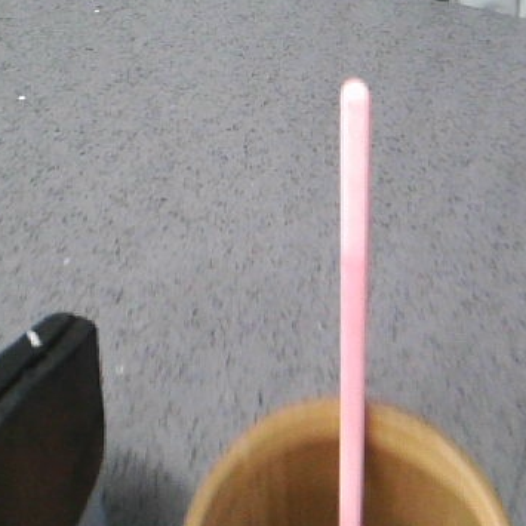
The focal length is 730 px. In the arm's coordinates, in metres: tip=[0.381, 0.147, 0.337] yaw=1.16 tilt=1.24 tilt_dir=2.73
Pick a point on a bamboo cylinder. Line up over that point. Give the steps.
Bamboo cylinder: pixel (283, 482)
Where the gripper would land: below the picture
Offset right in the picture ≈ -0.013 m
Offset up in the picture ≈ 0.036 m
Picture right, in the arm's axes = (cos(yaw), sin(yaw)) = (cos(1.16), sin(1.16)) = (0.399, 0.917)
Picture up, in the arm's axes = (-sin(yaw), cos(yaw)) = (-0.917, 0.399)
Move = offset right * picture right + offset up * picture up = -0.013 * (0.399, 0.917) + 0.036 * (-0.917, 0.399) = (-0.038, 0.002) m
New position = tip + move = (0.381, 0.147) + (-0.038, 0.002) = (0.343, 0.149) m
Length of the move = sqrt((-0.038)^2 + 0.002^2) = 0.038 m
Lined up before moving (within 0.02 m)? 0.038 >= 0.02, so no
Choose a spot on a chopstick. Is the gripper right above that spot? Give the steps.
Chopstick: pixel (353, 297)
Where the gripper would land: below the picture
Offset right in the picture ≈ 0.008 m
Offset up in the picture ≈ 0.058 m
Picture right, in the arm's axes = (cos(yaw), sin(yaw)) = (cos(1.16), sin(1.16)) = (0.399, 0.917)
Picture up, in the arm's axes = (-sin(yaw), cos(yaw)) = (-0.917, 0.399)
Move = offset right * picture right + offset up * picture up = 0.008 * (0.399, 0.917) + 0.058 * (-0.917, 0.399) = (-0.050, 0.030) m
New position = tip + move = (0.381, 0.147) + (-0.050, 0.030) = (0.331, 0.177) m
Length of the move = sqrt((-0.050)^2 + 0.030^2) = 0.058 m
Lined up (within 0.02 m)? 0.058 >= 0.02, so no
